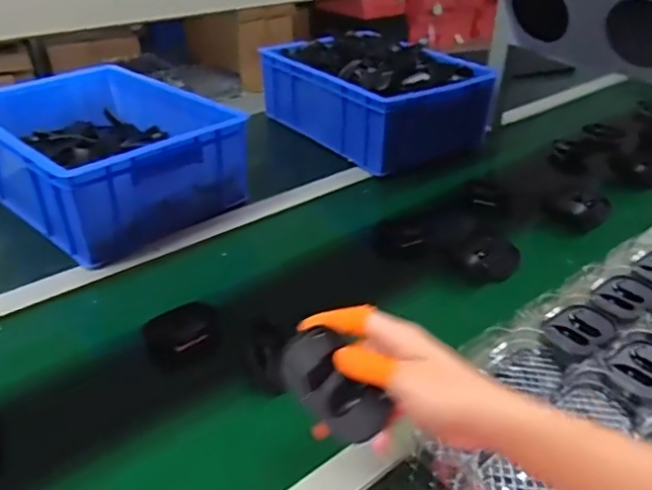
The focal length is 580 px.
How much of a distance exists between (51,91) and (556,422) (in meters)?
0.948

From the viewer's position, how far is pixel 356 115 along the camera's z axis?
102.1 cm

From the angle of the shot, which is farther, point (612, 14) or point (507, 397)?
point (612, 14)

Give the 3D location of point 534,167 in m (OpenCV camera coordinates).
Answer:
(0.442, -0.164, 1.222)

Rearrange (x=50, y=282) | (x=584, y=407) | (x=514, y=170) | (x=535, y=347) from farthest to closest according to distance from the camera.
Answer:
(x=514, y=170) → (x=50, y=282) → (x=535, y=347) → (x=584, y=407)

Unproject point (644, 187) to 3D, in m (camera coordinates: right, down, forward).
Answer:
(0.578, -0.105, 1.049)

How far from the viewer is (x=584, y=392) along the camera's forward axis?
1.870ft

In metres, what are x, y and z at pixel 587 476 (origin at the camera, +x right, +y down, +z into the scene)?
(0.164, 0.145, 0.362)

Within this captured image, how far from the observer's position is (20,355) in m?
0.631

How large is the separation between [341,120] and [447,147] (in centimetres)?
22.6

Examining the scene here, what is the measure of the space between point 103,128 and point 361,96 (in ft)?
1.559

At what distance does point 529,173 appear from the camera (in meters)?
1.228

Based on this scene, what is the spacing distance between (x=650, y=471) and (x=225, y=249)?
62.7 centimetres

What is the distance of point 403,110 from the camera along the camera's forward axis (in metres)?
0.979

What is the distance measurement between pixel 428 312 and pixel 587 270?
23.1 centimetres

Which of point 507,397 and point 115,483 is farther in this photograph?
point 115,483

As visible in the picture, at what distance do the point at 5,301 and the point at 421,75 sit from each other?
76.6 cm

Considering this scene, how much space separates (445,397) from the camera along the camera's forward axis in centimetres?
38.1

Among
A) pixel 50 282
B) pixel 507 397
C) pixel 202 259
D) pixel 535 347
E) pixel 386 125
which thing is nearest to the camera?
pixel 507 397

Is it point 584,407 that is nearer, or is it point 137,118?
point 584,407

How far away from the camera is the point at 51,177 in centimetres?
71.2

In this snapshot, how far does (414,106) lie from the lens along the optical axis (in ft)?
3.258

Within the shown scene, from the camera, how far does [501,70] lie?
1160mm
